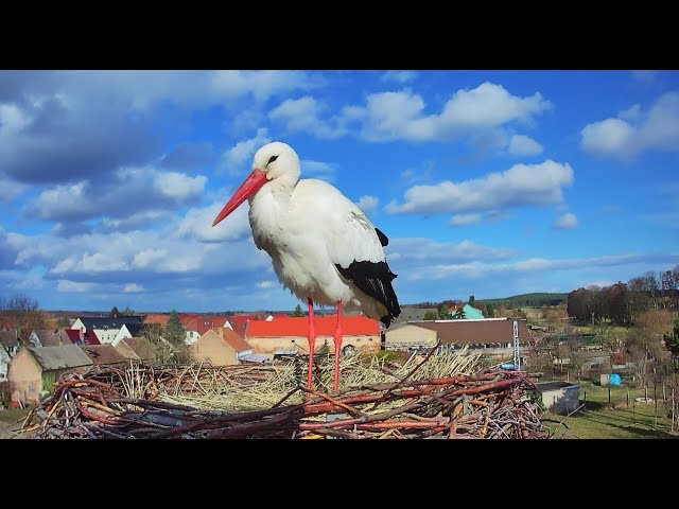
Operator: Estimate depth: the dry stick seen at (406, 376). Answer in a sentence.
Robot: The z-distance from the camera to the dry stick seen at (406, 376) is 258.7 cm.
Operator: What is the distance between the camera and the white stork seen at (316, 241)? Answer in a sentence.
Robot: In this image, the depth of the white stork seen at (316, 241) is roughly 299.3 cm.
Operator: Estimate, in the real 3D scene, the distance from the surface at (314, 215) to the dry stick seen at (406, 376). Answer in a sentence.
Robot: A straight line from the surface at (314, 215) to the dry stick seen at (406, 376) would be 66.8 cm long.
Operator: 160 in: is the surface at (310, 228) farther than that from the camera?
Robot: no
